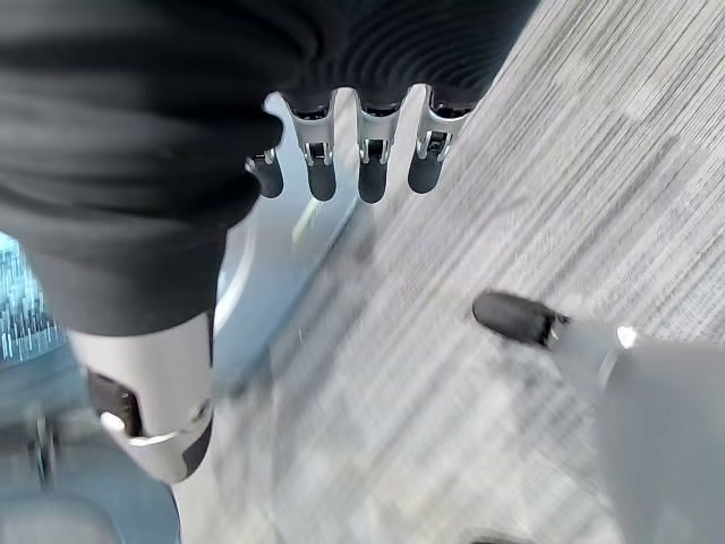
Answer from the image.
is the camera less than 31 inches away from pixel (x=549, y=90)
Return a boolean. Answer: true
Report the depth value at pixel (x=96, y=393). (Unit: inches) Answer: I'd estimate 2.6 inches.
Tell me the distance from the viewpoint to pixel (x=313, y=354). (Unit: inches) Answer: That's 26.7 inches.
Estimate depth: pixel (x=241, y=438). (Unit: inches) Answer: Estimated at 29.5 inches.
